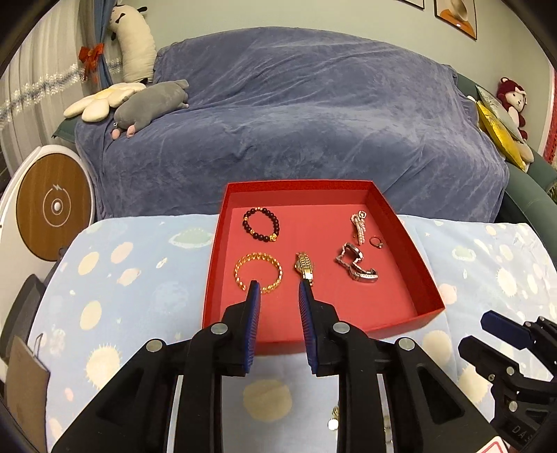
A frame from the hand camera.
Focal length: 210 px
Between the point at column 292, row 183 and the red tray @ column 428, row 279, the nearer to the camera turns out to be the red tray @ column 428, row 279.
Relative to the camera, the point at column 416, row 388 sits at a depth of 43 mm.
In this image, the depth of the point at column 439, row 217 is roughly 764 mm.
